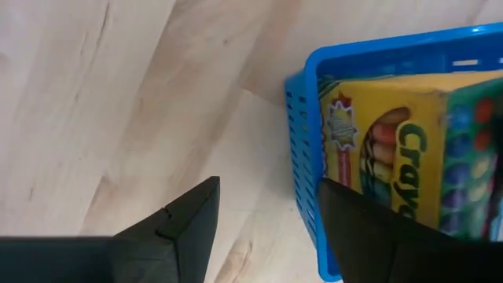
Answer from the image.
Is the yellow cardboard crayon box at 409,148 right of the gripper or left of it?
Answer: To line up with the yellow cardboard crayon box at 409,148, the gripper must shift right.
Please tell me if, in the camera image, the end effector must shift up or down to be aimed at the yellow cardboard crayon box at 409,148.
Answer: As shown by the wrist cam, the gripper reaches the yellow cardboard crayon box at 409,148 in aim by moving up.
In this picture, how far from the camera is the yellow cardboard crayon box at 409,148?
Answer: The range from the camera to the yellow cardboard crayon box at 409,148 is 77 mm.
